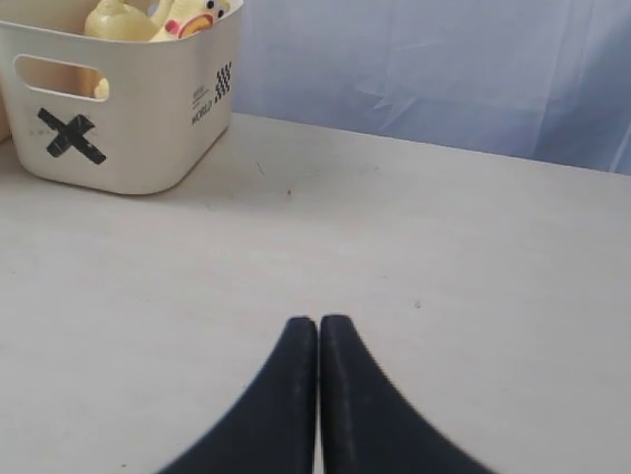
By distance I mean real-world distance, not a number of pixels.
- d(the point at (163, 346), the point at (516, 173)): 0.449 m.
- sensor-to-point at (397, 97) distance: 0.781 m.
- point-to-point distance the point at (397, 97)–the point at (472, 203): 0.283 m.
- the point at (250, 36) / the point at (409, 454) distance: 0.781 m.
- camera range to the point at (409, 454): 0.069 m.
